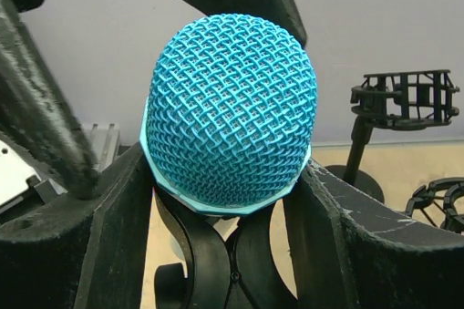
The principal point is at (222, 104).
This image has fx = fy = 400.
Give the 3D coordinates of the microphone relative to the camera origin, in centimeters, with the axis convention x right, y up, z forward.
(0.2, -0.2, 9.2)
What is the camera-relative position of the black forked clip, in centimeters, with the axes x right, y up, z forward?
(0.3, -5.2, 11.4)
